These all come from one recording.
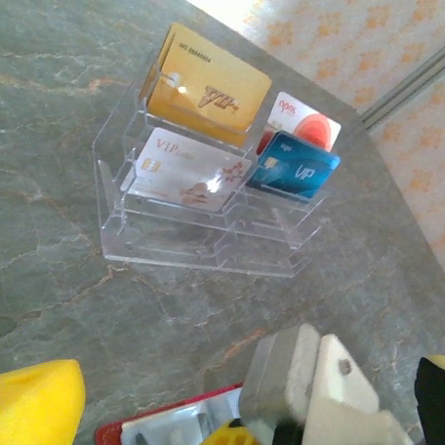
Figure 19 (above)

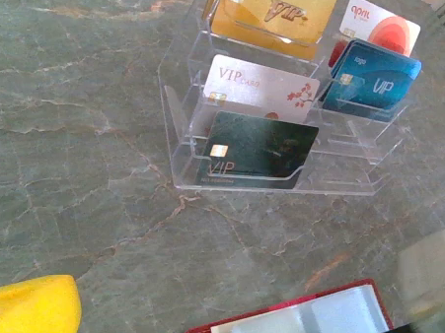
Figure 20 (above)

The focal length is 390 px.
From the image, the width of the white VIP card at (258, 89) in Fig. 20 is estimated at 0.029 metres.
